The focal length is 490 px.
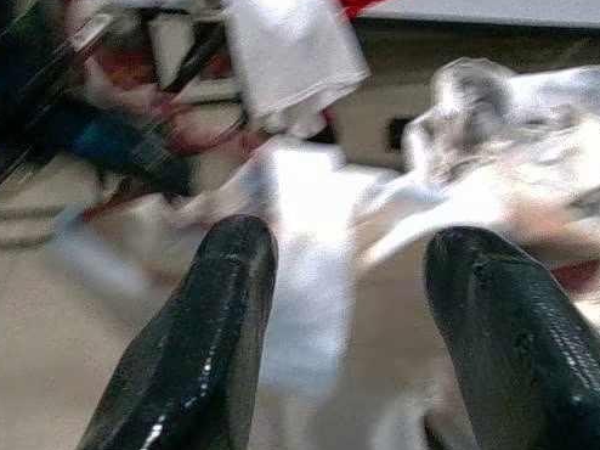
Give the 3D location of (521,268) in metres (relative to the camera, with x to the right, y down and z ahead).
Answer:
(0.034, 0.007, 0.074)

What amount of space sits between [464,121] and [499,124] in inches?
1.60

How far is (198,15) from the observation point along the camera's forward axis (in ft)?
3.166

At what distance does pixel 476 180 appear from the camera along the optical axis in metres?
0.425

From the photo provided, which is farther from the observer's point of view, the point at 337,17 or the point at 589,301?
the point at 337,17

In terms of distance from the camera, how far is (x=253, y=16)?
858 mm

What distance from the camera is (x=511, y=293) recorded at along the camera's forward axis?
70 millimetres

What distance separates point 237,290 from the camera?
6.9 cm

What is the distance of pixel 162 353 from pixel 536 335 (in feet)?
0.155

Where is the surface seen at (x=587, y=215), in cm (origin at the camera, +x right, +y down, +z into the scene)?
(30.7, -1.0, 51.0)

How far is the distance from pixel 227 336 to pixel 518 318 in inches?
1.54

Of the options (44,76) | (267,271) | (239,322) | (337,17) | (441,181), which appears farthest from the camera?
(337,17)

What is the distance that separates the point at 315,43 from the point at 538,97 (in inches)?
18.54

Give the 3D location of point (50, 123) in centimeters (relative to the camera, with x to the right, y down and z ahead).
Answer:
(-10.7, -4.4, 21.0)

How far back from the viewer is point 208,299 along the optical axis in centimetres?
6.7

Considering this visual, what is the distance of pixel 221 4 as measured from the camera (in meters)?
0.931

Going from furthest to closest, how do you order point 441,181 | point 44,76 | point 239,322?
point 441,181 > point 44,76 > point 239,322

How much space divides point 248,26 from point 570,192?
622 millimetres

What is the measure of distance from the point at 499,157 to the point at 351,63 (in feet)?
1.475

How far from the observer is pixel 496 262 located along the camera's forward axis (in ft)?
0.254

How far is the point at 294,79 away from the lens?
90.8cm

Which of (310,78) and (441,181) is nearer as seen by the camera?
(441,181)

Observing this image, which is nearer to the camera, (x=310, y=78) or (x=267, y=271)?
(x=267, y=271)
